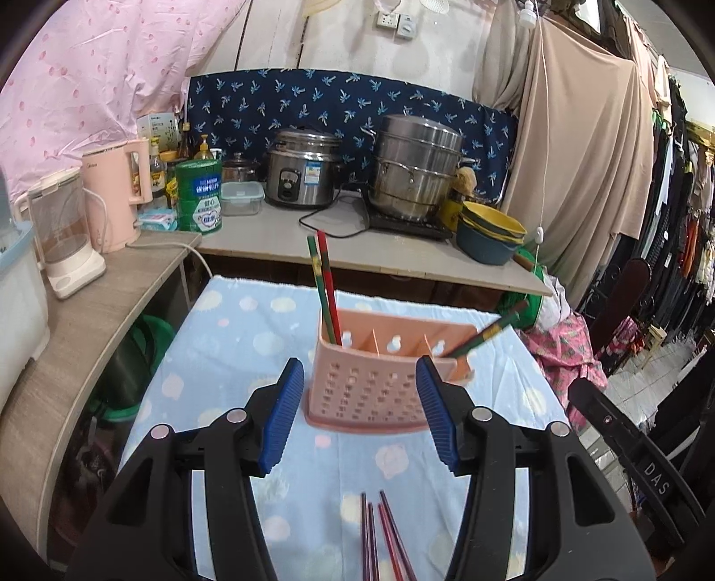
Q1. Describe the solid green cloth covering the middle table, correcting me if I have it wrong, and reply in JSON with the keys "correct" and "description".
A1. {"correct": false, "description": "The cloth is light blue with pale spots, not solid green."}

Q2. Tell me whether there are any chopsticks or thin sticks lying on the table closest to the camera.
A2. Yes, there are.

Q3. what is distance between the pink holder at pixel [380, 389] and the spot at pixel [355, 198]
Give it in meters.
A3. 0.989

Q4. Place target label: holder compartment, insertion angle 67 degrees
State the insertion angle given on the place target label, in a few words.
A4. 67 degrees

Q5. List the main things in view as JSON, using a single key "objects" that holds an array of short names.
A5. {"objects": ["gripper fingers", "perforated holder", "chopsticks", "tablecloth", "electric kettle", "blender", "green can", "rice cooker", "metal steamer pot", "stacked bowls", "clear plastic container", "curtains", "hanging clothes"]}

